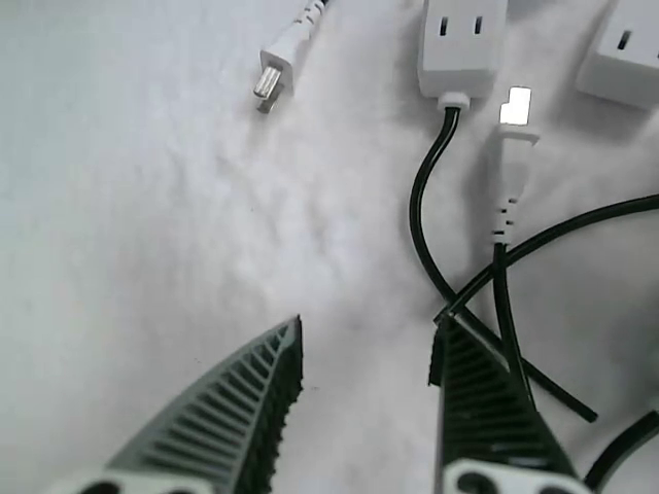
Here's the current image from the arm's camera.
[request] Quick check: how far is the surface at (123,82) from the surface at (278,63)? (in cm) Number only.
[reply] 8
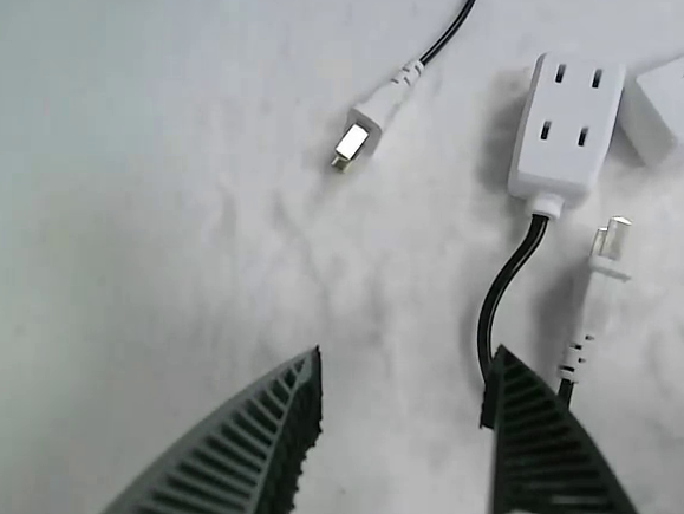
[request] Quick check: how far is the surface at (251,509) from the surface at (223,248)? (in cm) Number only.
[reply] 11
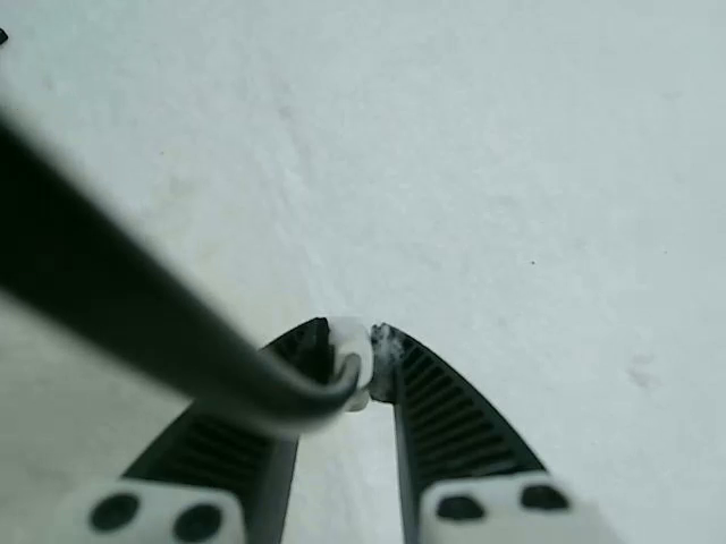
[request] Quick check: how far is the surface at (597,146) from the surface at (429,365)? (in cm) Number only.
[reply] 17
